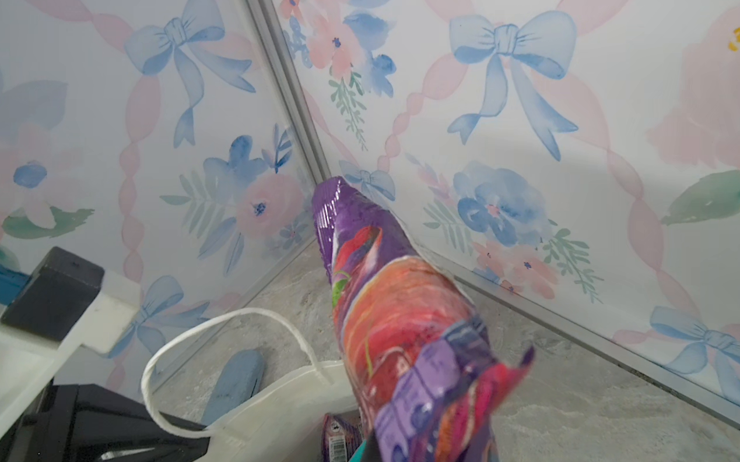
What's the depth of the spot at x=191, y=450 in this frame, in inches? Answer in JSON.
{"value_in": 10.7}
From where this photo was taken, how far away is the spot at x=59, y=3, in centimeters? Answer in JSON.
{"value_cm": 48.0}
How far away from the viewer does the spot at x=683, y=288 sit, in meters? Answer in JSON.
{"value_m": 0.421}
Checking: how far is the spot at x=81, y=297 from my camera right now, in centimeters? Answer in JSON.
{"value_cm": 21.2}
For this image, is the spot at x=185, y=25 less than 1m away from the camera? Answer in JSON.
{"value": true}
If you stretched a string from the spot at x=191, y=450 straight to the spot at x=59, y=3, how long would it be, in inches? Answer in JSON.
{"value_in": 19.0}
